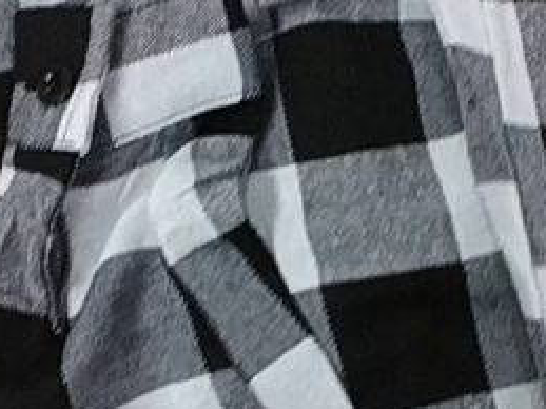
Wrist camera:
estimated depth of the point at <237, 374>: 19cm
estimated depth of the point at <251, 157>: 21cm
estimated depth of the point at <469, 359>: 19cm
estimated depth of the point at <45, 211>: 19cm
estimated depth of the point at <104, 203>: 19cm
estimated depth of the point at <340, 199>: 20cm
